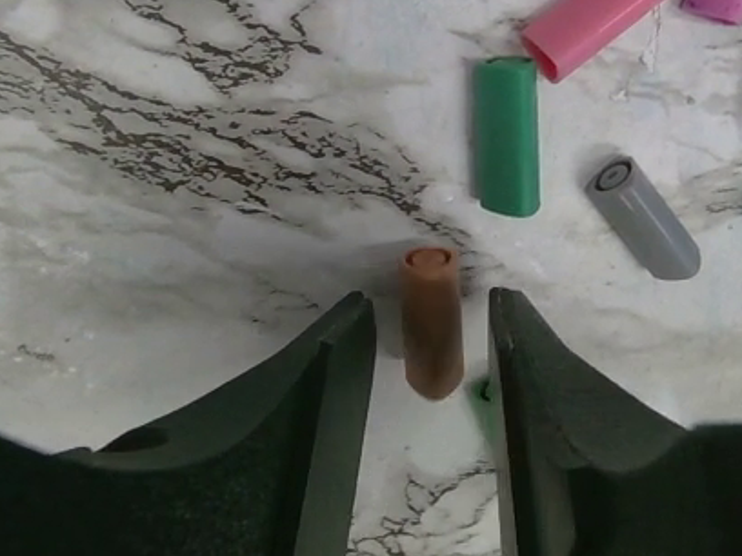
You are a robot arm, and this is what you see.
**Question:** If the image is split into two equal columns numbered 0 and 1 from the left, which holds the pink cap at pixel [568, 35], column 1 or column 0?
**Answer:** column 1

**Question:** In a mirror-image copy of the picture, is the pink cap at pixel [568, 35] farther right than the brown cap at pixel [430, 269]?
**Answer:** no

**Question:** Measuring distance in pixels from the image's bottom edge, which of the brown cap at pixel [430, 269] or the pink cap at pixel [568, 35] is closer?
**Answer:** the brown cap

